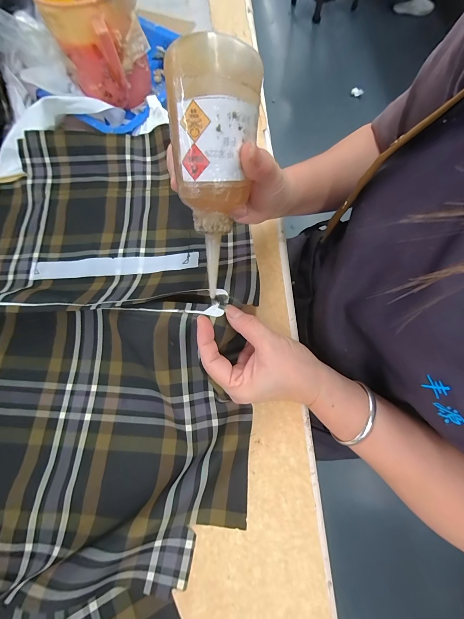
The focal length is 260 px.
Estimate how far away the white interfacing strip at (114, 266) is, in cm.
32.4
